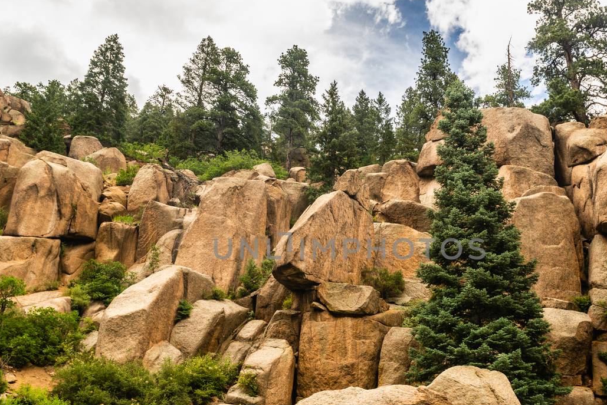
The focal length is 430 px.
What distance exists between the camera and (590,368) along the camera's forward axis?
1514 cm

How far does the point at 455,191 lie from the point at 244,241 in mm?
12403

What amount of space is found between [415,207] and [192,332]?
14288mm

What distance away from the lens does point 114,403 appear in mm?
14110

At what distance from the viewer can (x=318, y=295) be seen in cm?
1741

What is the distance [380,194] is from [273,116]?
23.8m

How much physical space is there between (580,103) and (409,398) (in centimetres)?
2770

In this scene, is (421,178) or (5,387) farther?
(421,178)

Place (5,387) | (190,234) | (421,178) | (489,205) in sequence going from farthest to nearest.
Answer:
(421,178) > (190,234) > (489,205) > (5,387)

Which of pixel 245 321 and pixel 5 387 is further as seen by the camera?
pixel 245 321

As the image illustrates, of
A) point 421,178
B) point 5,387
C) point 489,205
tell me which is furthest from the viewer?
point 421,178

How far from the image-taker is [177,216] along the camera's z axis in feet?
89.7

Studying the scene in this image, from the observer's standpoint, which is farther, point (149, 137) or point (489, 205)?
point (149, 137)

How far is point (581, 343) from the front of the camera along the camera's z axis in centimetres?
1518

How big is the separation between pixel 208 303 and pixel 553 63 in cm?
3120

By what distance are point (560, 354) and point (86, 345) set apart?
58.8 ft

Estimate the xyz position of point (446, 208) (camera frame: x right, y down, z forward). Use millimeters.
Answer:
(5284, 236, 15448)

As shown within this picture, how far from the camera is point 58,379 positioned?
15405mm

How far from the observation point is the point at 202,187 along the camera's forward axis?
33.5m

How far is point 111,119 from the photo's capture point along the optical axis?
146 ft

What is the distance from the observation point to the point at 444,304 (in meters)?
13.5

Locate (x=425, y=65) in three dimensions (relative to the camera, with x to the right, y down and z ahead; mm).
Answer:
(11136, -12230, 39449)

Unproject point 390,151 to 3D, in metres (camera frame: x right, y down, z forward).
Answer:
(7.55, -4.30, 36.95)
